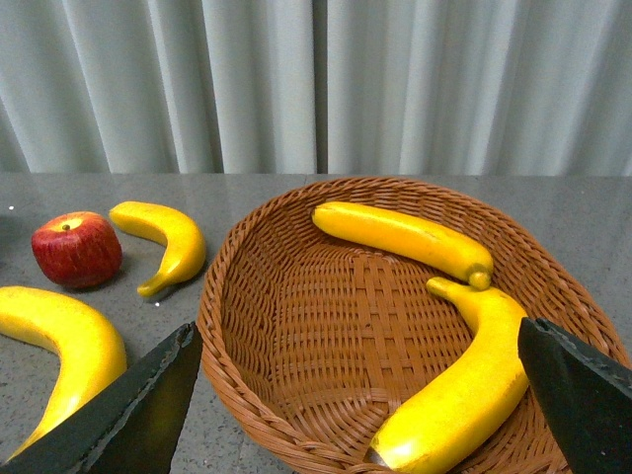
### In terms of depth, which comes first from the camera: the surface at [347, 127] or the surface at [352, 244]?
the surface at [352, 244]

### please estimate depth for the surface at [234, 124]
62.0 cm

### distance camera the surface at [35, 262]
41.8 cm

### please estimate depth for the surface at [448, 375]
22.2 cm

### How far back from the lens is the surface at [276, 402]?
24.9 cm

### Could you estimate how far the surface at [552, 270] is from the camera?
28.0 cm

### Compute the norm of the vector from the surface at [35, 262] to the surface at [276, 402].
33.4 cm

